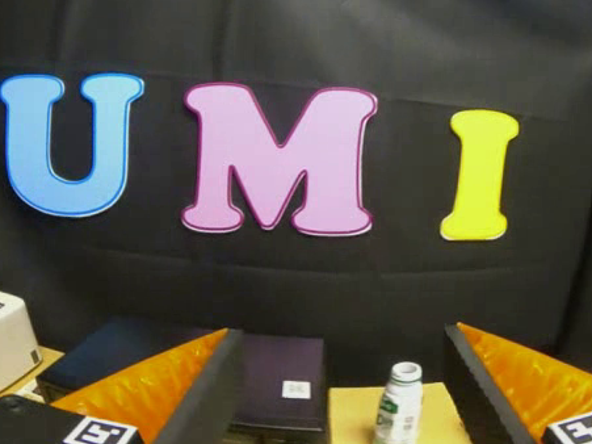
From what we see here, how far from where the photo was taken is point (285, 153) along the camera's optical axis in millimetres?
794

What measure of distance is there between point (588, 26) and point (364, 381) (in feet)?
3.762

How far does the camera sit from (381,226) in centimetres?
82.7

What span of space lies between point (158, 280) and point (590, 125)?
105.2cm

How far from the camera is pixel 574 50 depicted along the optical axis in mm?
818

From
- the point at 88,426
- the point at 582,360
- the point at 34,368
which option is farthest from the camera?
the point at 582,360

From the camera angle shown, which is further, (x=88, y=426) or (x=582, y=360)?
(x=582, y=360)

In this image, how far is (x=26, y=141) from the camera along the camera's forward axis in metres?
0.771

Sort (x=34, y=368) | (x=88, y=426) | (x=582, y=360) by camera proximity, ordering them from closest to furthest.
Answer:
(x=88, y=426) → (x=34, y=368) → (x=582, y=360)

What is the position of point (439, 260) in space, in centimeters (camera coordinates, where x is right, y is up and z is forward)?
(28.8, -9.8, 84.5)

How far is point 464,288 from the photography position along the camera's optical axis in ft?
2.817

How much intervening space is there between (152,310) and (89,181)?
317 mm

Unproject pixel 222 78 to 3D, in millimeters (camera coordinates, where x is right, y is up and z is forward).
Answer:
(-147, 308, 772)

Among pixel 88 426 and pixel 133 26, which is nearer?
pixel 88 426

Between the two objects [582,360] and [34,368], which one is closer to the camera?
[34,368]

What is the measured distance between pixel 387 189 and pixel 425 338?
1.241 ft

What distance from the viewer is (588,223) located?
2.873 feet

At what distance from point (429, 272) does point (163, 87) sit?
2.224 feet

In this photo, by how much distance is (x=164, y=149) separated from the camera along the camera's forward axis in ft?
2.587

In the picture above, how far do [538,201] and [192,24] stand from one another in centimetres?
85.8

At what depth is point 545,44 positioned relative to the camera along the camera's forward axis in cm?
80.6

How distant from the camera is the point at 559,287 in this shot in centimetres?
88.2

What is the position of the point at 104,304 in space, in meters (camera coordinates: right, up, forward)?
(-0.402, -0.210, 0.832)
